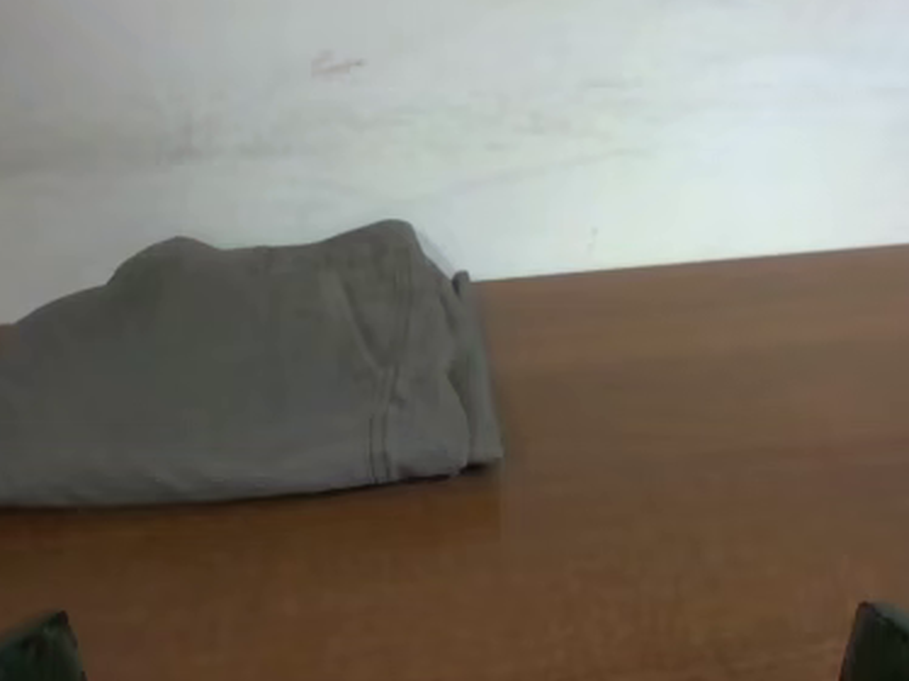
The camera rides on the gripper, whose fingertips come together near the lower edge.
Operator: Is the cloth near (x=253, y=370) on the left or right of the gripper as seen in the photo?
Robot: Left.
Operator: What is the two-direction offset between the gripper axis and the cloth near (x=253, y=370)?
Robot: 12.6 centimetres to the left and 13.0 centimetres down.
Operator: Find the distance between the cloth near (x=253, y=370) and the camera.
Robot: About 46.2 centimetres.
